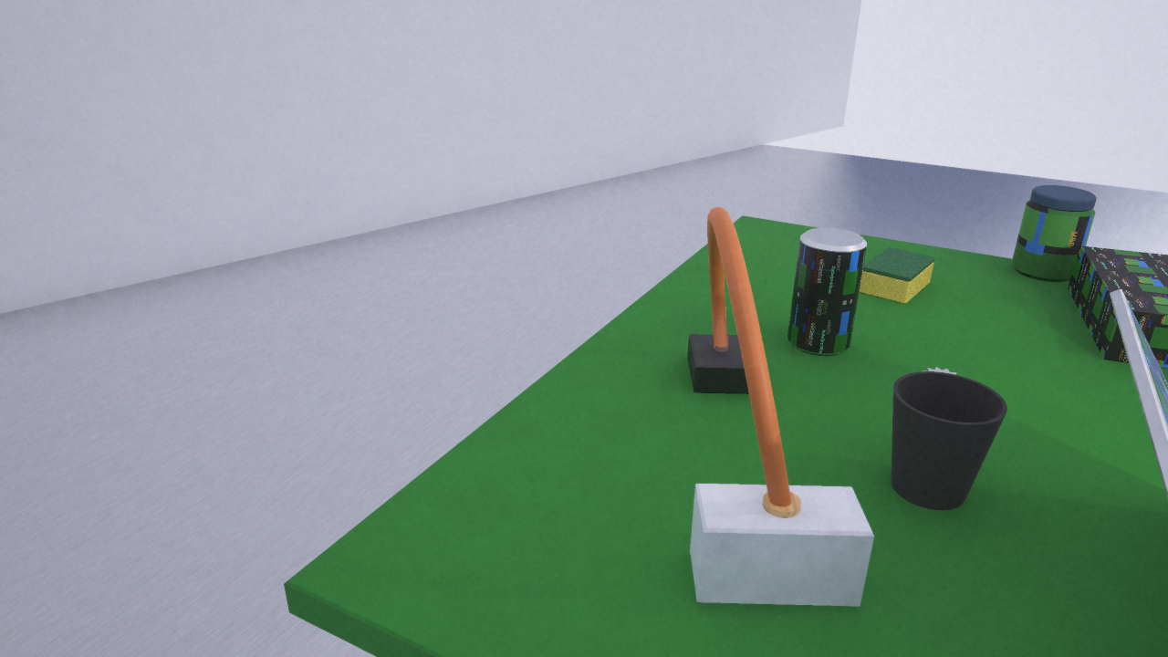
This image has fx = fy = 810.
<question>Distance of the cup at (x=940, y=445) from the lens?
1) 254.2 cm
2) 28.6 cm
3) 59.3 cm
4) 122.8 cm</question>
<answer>3</answer>
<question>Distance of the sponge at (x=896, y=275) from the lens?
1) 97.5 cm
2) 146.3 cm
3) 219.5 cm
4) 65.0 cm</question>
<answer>1</answer>
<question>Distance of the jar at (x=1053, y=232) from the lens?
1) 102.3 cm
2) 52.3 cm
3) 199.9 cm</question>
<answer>1</answer>
